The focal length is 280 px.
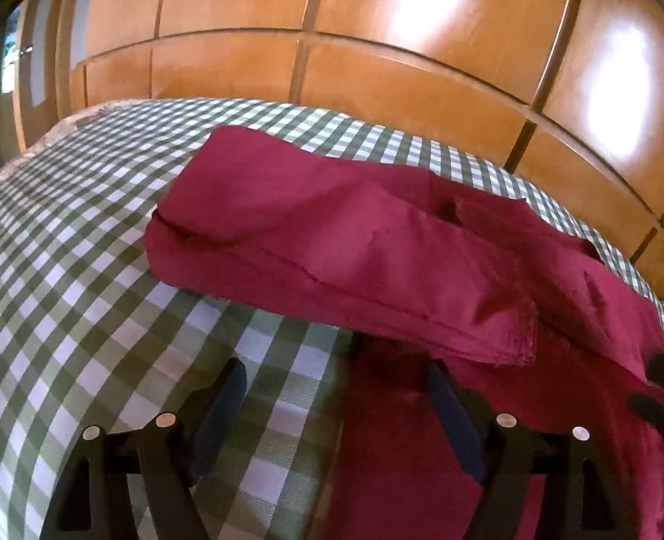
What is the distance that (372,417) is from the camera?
0.342 ft

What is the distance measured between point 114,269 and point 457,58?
19.37 inches

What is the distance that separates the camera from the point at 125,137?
0.901ft

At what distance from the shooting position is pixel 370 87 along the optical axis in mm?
396

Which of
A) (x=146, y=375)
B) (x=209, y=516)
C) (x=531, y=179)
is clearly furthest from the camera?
(x=531, y=179)

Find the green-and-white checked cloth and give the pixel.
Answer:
[83,268]

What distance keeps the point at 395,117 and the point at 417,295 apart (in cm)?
40.0

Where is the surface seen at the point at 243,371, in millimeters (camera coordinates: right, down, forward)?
(-35, 40, 104)

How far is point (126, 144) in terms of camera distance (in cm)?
25.8

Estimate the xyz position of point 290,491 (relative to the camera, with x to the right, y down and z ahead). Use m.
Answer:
(-0.016, 0.080, 0.081)

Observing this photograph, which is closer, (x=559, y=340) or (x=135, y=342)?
(x=135, y=342)

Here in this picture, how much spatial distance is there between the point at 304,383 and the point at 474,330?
0.269ft

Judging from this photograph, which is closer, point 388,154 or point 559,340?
point 559,340

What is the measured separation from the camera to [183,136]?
11.09 inches

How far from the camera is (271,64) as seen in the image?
1.330ft

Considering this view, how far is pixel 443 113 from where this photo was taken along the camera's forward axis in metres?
0.385

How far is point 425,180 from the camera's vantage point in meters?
0.247

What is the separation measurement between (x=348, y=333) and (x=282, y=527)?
0.314 ft
